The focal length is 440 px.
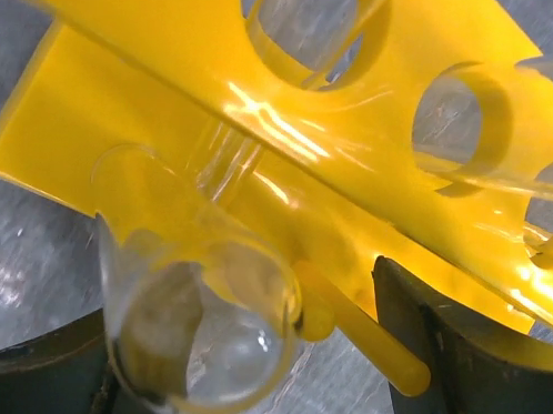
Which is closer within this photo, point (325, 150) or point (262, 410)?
point (325, 150)

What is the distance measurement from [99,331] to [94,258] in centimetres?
5.7

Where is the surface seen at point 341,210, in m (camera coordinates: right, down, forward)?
(0.022, 0.001, 0.144)

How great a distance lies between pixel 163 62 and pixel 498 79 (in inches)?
2.53

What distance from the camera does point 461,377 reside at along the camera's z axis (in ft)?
0.248

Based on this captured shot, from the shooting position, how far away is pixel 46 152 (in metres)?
0.119

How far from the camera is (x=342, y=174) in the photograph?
8.4 centimetres

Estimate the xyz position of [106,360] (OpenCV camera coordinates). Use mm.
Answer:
(-32, 29, 82)

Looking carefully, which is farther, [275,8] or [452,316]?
[275,8]

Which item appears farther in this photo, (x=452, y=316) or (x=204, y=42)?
(x=452, y=316)

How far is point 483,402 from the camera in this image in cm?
6.7

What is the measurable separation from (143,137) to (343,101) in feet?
0.222

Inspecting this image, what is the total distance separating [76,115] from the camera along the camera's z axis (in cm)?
12.0

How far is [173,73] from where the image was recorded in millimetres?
70

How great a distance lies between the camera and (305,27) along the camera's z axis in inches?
5.94

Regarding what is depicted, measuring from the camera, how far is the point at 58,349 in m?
0.077
